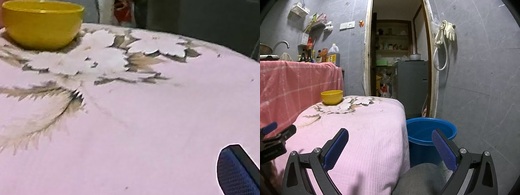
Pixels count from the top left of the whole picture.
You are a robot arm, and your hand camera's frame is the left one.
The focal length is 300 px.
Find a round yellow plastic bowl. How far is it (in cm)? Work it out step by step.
Pixel: (43, 24)
Edges: (2, 22), (80, 28)
Size in the image = √((80 − 2)² + (28 − 22)²) = 78 px
True size ≈ 12.5 cm
Distance = focal length × true size ÷ size in the image = 300 × 12.5 ÷ 78 = 48.1 cm
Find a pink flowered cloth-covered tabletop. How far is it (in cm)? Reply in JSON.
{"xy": [111, 172], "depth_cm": 18.4}
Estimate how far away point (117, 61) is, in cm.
43.7
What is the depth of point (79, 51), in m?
0.469
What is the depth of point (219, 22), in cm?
130.3
